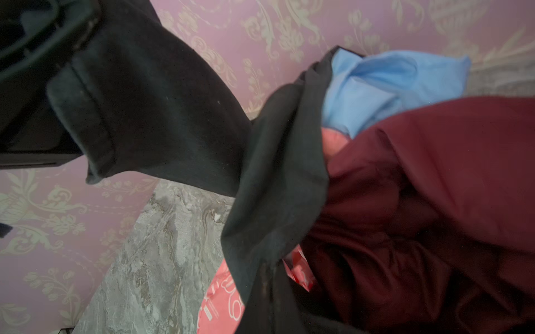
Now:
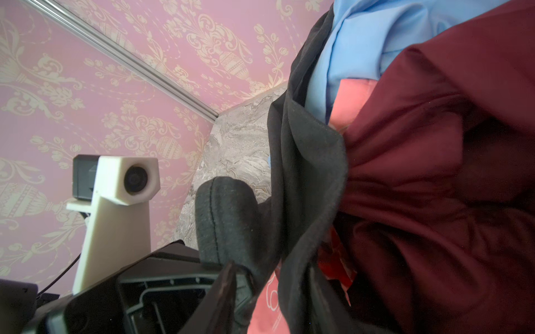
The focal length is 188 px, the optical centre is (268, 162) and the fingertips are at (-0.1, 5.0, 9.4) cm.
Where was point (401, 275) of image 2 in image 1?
[346, 282]
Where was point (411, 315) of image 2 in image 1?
[350, 311]
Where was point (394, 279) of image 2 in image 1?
[341, 284]
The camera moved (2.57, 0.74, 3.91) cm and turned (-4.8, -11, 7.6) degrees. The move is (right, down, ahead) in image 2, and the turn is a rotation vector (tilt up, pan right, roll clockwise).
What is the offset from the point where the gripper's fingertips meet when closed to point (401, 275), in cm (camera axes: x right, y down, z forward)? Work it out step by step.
In image 1: (346, 282)
Lens distortion: small, but non-square pixels can throw off triangulation
Depth ~ 11.9 cm
Right of the camera ~ 8.5 cm
Down from the camera ~ 6.7 cm
From the fingertips = (right, down, depth) - fingertips = (8.5, 6.7, 11.9) - (-0.1, 5.0, 9.4) = (8.6, 1.7, 2.5) cm
Is that point where the fingertips would close? no
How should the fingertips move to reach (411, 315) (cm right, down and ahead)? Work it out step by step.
In image 1: (350, 311)
Lens distortion: small, but non-square pixels can throw off triangulation
Depth ~ 10.8 cm
Right of the camera ~ 8.2 cm
Down from the camera ~ 8.2 cm
From the fingertips = (right, down, depth) - fingertips = (8.2, 8.2, 10.8) - (-0.1, 5.0, 9.4) = (8.3, 3.2, 1.4) cm
Is that point where the fingertips would close? no
